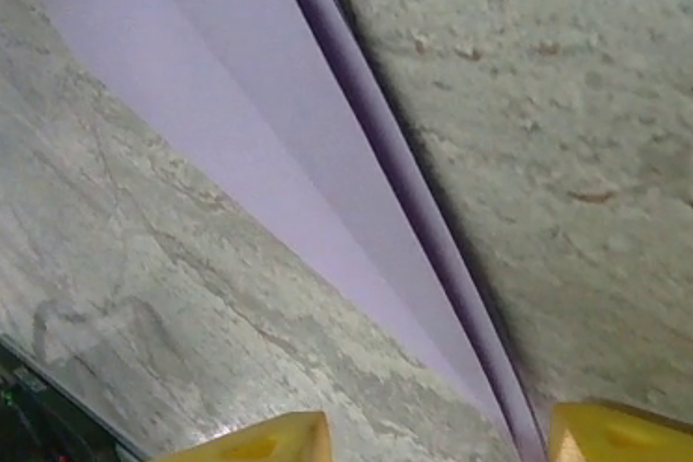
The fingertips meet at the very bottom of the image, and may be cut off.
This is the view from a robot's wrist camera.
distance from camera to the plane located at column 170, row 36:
0.129 metres
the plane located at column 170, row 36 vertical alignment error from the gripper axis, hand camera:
0.038 metres up
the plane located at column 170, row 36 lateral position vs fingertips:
0.047 metres left
